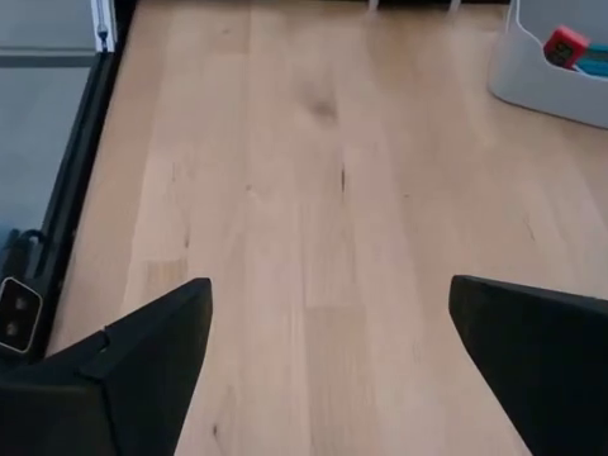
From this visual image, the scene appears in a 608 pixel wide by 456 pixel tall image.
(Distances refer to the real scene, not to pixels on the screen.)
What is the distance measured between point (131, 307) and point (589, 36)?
0.576 m

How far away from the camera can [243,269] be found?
13.24 inches

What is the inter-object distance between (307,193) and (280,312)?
4.51 inches

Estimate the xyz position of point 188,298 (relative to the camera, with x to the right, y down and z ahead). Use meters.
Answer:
(-0.026, 0.016, 0.091)

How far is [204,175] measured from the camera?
381 mm

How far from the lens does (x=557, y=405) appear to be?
7.1 cm

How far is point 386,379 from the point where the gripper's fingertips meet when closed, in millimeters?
217

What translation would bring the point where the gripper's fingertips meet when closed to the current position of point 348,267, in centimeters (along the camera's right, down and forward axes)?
(2.8, 1.5, 23.3)

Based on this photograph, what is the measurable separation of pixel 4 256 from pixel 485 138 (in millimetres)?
434

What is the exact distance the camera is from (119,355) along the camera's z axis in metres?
0.064

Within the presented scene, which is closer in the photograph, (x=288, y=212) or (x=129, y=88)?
(x=288, y=212)

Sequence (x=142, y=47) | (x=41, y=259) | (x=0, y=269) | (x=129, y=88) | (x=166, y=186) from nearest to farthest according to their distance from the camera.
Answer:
(x=0, y=269) → (x=41, y=259) → (x=166, y=186) → (x=129, y=88) → (x=142, y=47)

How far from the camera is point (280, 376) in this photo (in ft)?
0.972

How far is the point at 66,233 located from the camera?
341 millimetres

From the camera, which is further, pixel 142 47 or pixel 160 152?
pixel 142 47

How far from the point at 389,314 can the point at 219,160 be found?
0.209 meters

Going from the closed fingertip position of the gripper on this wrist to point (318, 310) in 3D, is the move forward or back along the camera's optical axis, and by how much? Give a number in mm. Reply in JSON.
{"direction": "forward", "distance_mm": 213}

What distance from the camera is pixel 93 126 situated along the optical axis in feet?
1.302

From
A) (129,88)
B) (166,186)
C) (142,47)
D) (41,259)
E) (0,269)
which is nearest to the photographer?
(0,269)

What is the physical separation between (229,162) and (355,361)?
8.31 inches

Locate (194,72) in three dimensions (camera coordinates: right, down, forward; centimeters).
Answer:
(-12.0, -17.1, 44.8)

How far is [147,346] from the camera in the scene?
7.2cm

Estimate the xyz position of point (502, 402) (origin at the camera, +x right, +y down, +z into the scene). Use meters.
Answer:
(0.042, 0.037, 0.088)

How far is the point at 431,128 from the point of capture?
42.5 cm

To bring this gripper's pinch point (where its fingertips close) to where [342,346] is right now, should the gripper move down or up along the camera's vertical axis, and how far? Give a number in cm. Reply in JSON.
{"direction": "down", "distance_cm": 7.1}

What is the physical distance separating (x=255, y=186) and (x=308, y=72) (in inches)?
6.47

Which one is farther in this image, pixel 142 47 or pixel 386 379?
pixel 142 47
